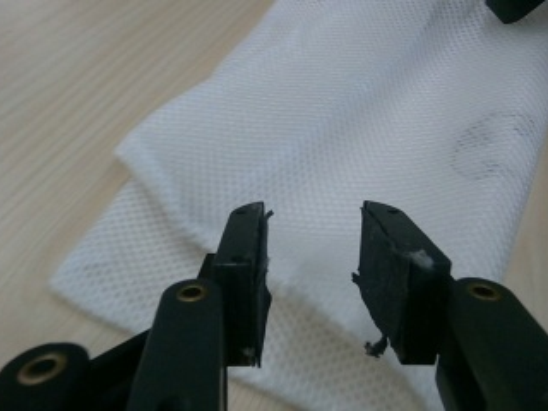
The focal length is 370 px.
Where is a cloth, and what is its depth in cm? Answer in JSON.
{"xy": [379, 101], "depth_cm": 23.9}
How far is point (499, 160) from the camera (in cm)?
19.9
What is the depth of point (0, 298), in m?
0.16
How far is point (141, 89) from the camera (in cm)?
24.2
